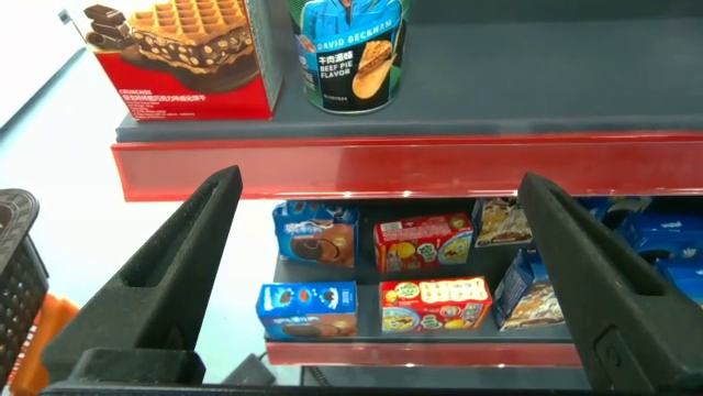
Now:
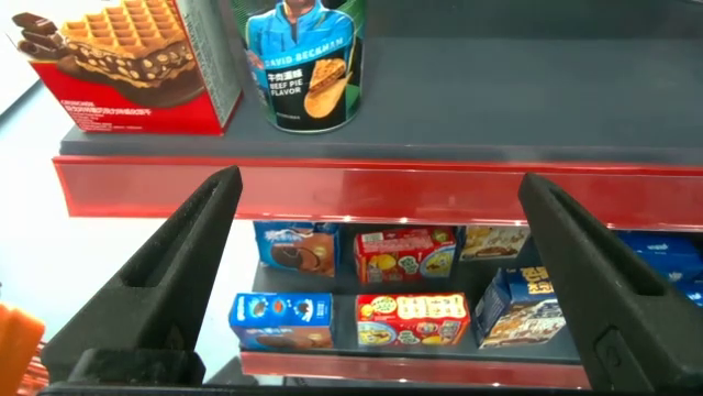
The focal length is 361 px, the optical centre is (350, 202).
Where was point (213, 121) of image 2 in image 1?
[263, 105]
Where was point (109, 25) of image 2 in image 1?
[175, 14]
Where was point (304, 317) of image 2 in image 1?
[330, 305]
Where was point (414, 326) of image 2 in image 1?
[438, 310]
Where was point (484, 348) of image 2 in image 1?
[505, 330]
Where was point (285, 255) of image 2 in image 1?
[304, 247]
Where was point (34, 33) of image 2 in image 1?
[103, 24]
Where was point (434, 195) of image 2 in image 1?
[475, 168]
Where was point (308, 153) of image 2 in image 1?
[354, 133]
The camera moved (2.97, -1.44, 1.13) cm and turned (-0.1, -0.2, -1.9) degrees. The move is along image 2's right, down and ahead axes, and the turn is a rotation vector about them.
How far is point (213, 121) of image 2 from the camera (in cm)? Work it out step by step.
In image 1: (263, 105)
Lens distortion: small
Corrected for the turn = (263, 105) rotated by (0.1, 0.2, 1.9) degrees = (268, 102)
Shift in x = 268 - 213 = 55 px
Pixels from centre = 268 - 350 = -82 px
Depth = (focal length × move right - pixels from centre × move ahead) / shift = (361 × 2.97 - (-82) × 1.13) / 55 = (1072.17 - (-92.66)) / 55 = 1164.83 / 55 = 21.2 cm
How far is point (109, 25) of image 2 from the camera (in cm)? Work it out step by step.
In image 1: (175, 14)
Lens distortion: small
Corrected for the turn = (175, 14) rotated by (0.1, 0.2, 1.9) degrees = (183, 8)
Shift in x = 183 - 109 = 74 px
Pixels from centre = 183 - 350 = -167 px
Depth = (focal length × move right - pixels from centre × move ahead) / shift = (361 × 2.97 - (-167) × 1.13) / 74 = (1072.17 - (-188.71)) / 74 = 1260.88 / 74 = 17.0 cm
